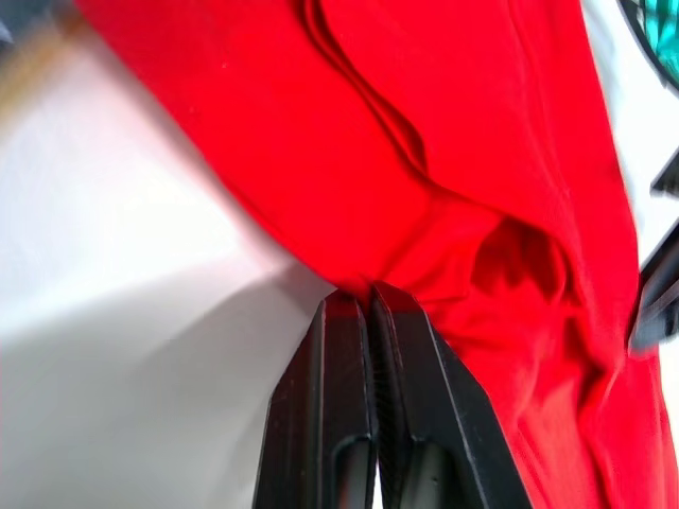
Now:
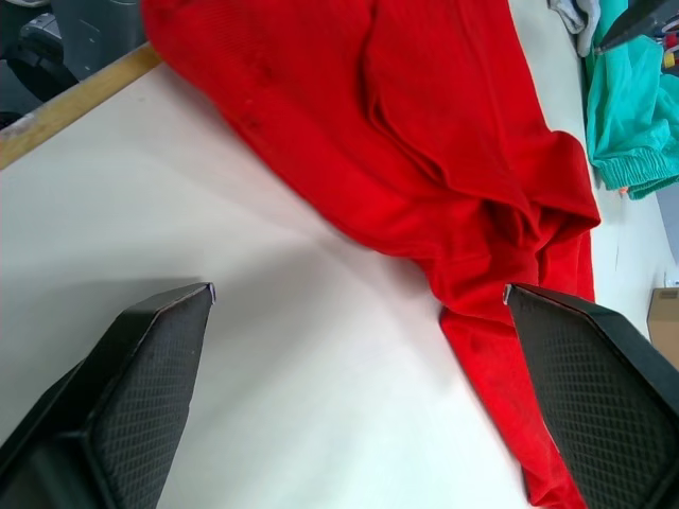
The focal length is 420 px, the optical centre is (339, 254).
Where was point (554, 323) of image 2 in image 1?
on the gripper
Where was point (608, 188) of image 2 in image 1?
[672, 89]
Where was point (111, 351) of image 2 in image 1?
on the gripper
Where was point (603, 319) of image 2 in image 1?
on the gripper
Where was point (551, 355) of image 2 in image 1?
on the gripper
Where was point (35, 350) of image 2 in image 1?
out of view
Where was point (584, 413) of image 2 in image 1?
on the gripper
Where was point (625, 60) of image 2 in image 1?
out of view
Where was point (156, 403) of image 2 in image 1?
on the gripper
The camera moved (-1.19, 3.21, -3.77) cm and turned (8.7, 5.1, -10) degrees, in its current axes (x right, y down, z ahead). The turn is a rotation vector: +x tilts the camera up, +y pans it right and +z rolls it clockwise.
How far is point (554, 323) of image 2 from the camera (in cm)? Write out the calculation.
Same point in image 1: it moves with the camera, so can't triangulate
Estimated depth: about 8.1 cm
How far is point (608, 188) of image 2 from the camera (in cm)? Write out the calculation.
Same point in image 1: (672, 89)
Lens distortion: small
Without the rotation = (672, 89) rotated by (-8.7, -5.1, 10) degrees = (621, 217)
Parallax in y = 217 - 188 = 29 px
Pixels from centre = 217 - 254 = -37 px
Depth = (focal length * move down - pixels from centre * move ahead) / parallax = (420 * 3.21 - (-37) * (-3.77)) / 29 = (1348.2 - 139.49) / 29 = 1208.71 / 29 = 41.7 cm
